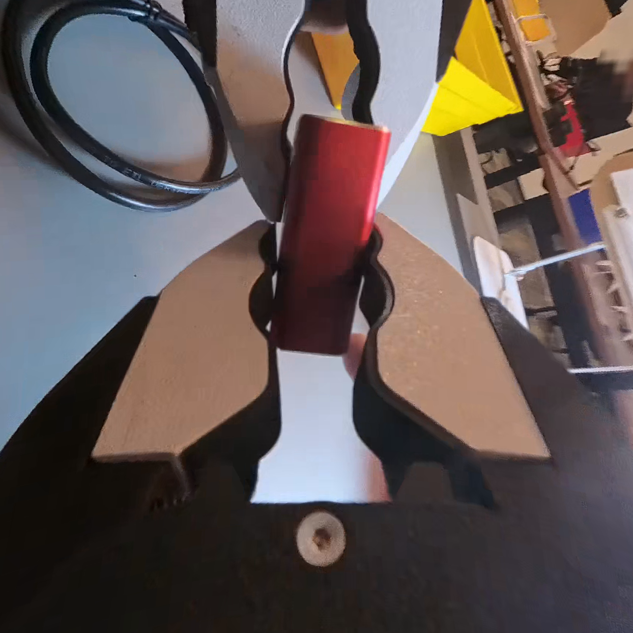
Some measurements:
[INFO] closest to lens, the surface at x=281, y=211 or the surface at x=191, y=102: The surface at x=281, y=211
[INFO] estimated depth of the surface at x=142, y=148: 7.3 inches
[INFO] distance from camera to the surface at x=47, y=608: 2.0 inches
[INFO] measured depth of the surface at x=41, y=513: 2.4 inches
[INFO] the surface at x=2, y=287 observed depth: 5.5 inches
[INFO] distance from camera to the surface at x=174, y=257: 7.5 inches
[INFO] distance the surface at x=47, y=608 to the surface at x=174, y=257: 6.2 inches
